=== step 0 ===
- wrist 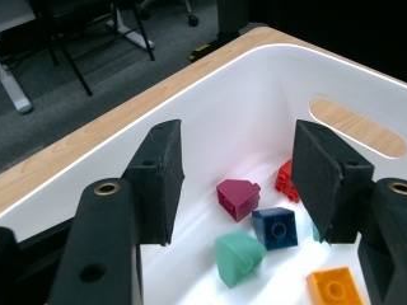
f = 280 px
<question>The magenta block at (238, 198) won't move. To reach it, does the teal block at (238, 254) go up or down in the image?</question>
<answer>Up</answer>
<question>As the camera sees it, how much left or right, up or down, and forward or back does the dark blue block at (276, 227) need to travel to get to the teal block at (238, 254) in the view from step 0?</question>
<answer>3.7 centimeters left, then 1.3 centimeters down, then 3.0 centimeters back</answer>
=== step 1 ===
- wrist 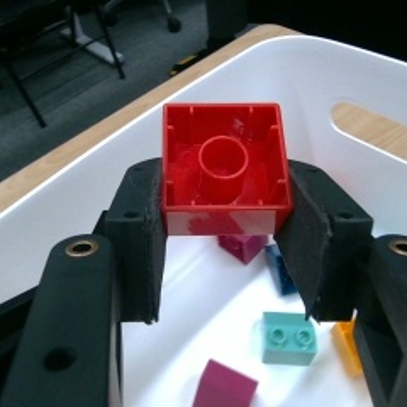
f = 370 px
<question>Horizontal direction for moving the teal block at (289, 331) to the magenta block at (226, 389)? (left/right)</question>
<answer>Left</answer>
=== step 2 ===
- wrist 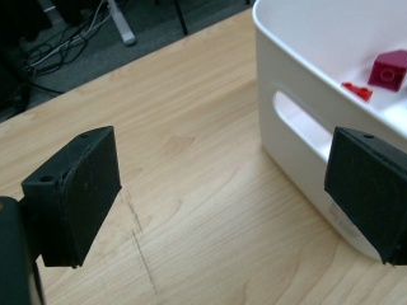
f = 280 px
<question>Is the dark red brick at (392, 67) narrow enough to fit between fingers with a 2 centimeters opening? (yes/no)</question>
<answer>No</answer>
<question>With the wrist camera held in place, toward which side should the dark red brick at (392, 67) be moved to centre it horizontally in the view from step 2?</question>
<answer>Left</answer>
